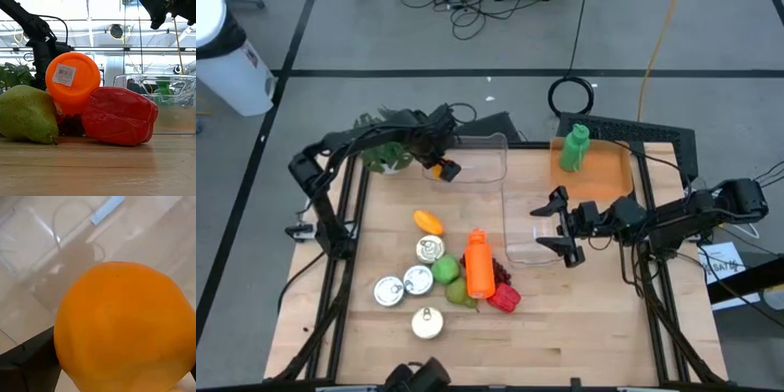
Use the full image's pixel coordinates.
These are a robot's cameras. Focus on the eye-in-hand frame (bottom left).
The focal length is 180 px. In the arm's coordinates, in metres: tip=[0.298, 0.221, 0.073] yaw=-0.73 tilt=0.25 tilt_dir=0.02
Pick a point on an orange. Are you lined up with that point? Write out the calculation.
Orange: pixel (127, 327)
Spot straight below the gripper: (121, 326)
Error right in the image: about -0.009 m, ignoring height (the point only appears right of the landing spot because of the viewpoint)
Error up in the image: about 0.015 m
Image right, in the arm's axes = (cos(yaw), sin(yaw)) = (cos(-0.73), sin(-0.73)) = (0.745, -0.667)
Image up, in the arm's axes = (-sin(yaw), cos(yaw)) = (0.667, 0.745)
Move = error right * image right + error up * image up = -0.009 * (0.745, -0.667) + 0.015 * (0.667, 0.745) = (0.003, 0.017) m
Goal = tip + move = (0.298, 0.221) + (0.003, 0.017) = (0.301, 0.238) m
Distance to move = sqrt(0.003^2 + 0.017^2) = 0.017 m
Lined up (within 0.02 m)? 0.017 < 0.02, so yes
